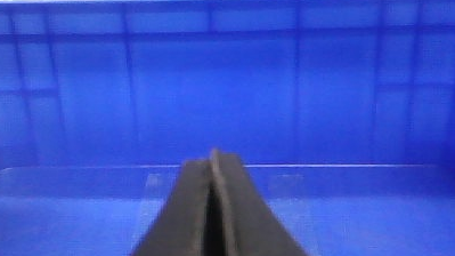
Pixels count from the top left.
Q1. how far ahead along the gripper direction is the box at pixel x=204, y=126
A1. Looks like 33.2 cm.

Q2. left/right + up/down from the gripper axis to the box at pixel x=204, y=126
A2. You'd move 0.2 cm to the left and 16.5 cm down.

